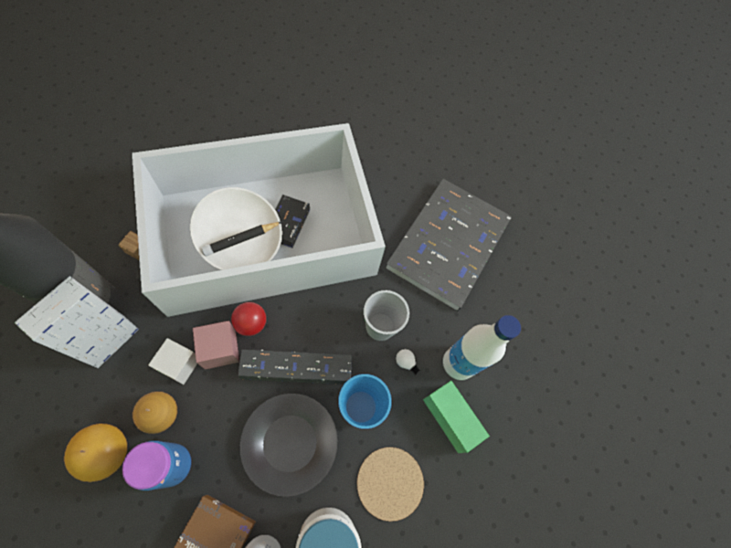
<question>How distant is the jar located at (156, 465) from the bowl located at (232, 219) in cm? Number only.</question>
<answer>41.7</answer>
<question>Compare the depth of the block located at (456, 418) and the bowl located at (232, 219). Which is farther?</question>
<answer>bowl</answer>
<question>How far is the block located at (456, 418) from the bulb located at (407, 361) in cm? Number only.</question>
<answer>12.1</answer>
<question>Find the distance between the jar located at (156, 465) and the camera. (in cm) Number only.</question>
<answer>59.0</answer>
<question>Is the bulb located at (407, 361) less than 100 cm out from the lens? (yes/no)</question>
<answer>Yes</answer>
